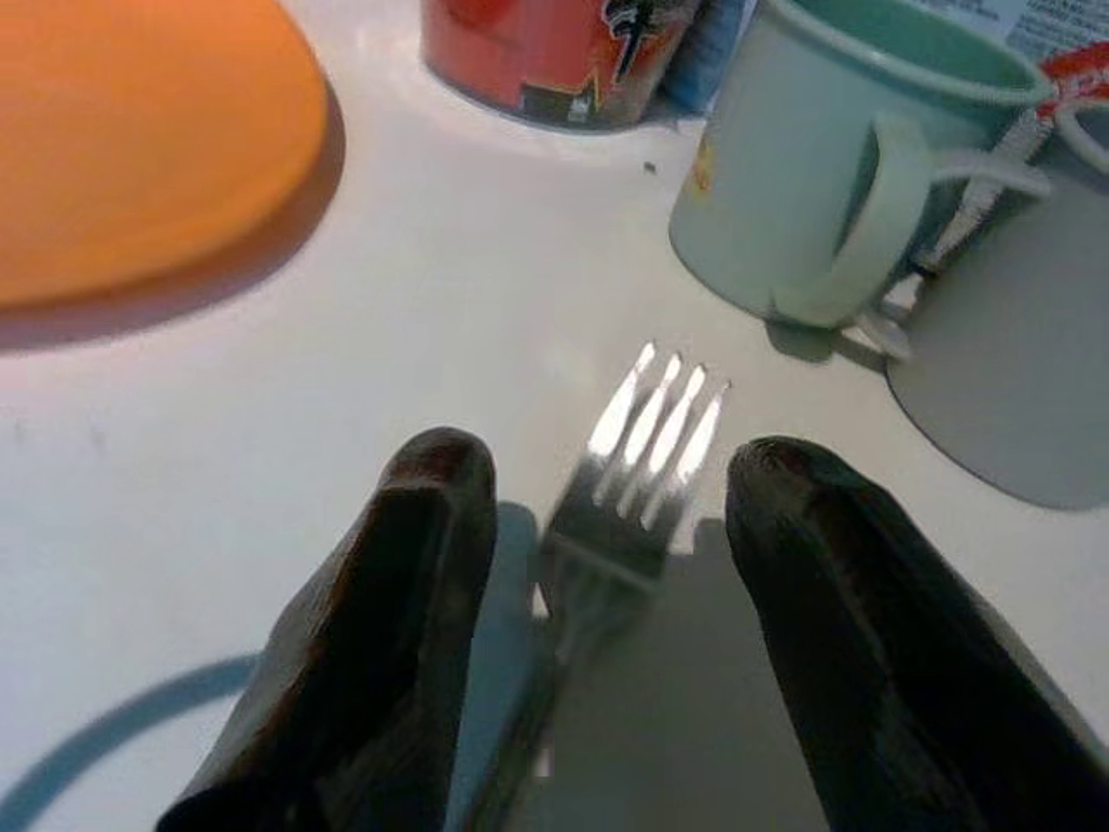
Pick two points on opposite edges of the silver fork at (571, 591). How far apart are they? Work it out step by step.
Real size ≈ 2.0 cm
Opposite edges: (539, 579), (632, 616)
Size in the image = √((632 − 539)² + (616 − 579)²) = 100 px
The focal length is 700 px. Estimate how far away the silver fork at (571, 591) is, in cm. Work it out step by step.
Distance from the camera = focal length × real size ÷ size in the image = 700 × 2.0 ÷ 100 = 14.0 cm
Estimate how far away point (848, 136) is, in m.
0.174
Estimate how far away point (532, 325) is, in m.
0.193
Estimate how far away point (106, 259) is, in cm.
15.8
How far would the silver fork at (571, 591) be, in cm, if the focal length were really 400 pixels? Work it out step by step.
Distance from the camera = focal length × real size ÷ size in the image = 400 × 2.0 ÷ 100 = 8.0 cm
